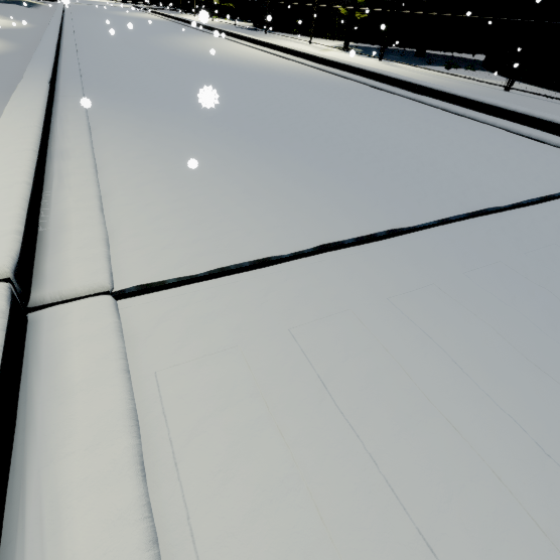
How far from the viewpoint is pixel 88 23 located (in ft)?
50.4

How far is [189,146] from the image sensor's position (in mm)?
3667

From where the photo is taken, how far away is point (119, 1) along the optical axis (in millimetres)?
48618

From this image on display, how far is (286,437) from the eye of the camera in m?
1.33

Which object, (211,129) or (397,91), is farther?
(397,91)

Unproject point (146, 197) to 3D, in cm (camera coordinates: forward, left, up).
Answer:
(267, 114, 70)

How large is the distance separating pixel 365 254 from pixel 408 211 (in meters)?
0.91

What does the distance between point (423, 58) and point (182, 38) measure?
10.7 m

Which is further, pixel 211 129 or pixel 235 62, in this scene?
pixel 235 62

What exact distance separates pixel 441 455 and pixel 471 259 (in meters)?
1.62

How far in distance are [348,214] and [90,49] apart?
10.5 meters

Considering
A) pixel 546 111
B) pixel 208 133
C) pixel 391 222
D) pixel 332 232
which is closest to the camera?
pixel 332 232

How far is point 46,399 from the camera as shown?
1.25 m

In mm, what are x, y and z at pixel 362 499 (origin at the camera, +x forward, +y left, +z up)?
(1207, -291, -784)

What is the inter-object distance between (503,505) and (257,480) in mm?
900

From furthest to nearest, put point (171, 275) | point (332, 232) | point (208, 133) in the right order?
point (208, 133), point (332, 232), point (171, 275)

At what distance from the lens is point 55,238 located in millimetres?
2019

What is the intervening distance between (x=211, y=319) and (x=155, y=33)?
1791 cm

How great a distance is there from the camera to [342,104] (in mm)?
6201

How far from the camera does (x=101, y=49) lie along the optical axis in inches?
354

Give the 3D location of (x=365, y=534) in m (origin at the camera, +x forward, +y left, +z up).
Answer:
(1.13, -0.28, -0.85)

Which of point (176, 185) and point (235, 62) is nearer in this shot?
point (176, 185)

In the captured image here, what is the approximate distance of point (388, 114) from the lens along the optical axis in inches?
232
